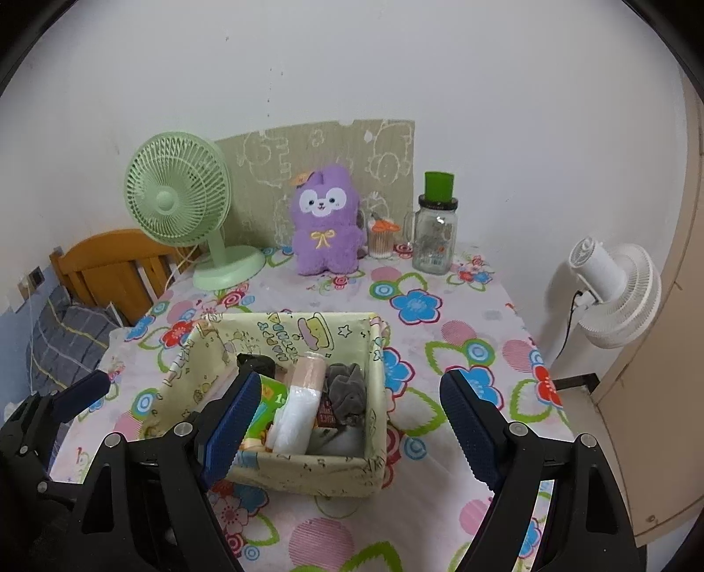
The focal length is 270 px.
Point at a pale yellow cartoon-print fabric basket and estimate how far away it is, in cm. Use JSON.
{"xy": [307, 471], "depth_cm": 14.8}
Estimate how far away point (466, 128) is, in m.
0.44
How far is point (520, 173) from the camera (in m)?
0.48
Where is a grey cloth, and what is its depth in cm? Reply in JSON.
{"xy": [347, 391], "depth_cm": 22.9}
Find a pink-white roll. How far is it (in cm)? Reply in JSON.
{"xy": [302, 404], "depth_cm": 20.7}
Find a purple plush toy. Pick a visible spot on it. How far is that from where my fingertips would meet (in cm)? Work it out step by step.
Where the fingertips would meet: at (352, 376), depth ≈ 12.9 cm
Purple plush toy: at (325, 224), depth ≈ 47.8 cm
Forward = object depth - fingertip depth = 47.8 - 12.9 = 34.9 cm
Right of the fingertips ≈ -4.5 cm
Down from the fingertips ≈ -17.7 cm
Distance = sqrt(forward^2 + right^2 + down^2) = sqrt(34.9^2 + (-4.5)^2 + (-17.7)^2) = 39.4 cm
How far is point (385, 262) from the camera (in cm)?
54.1
